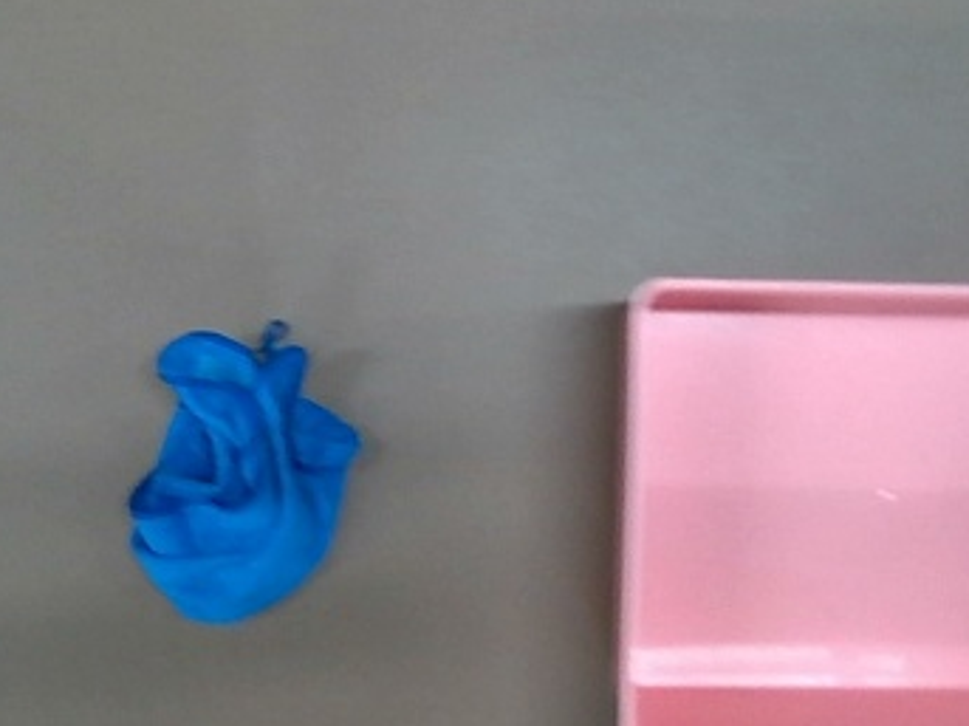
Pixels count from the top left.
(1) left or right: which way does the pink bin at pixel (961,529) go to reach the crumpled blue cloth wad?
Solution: Left.
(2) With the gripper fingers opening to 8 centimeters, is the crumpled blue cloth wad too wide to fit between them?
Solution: Yes.
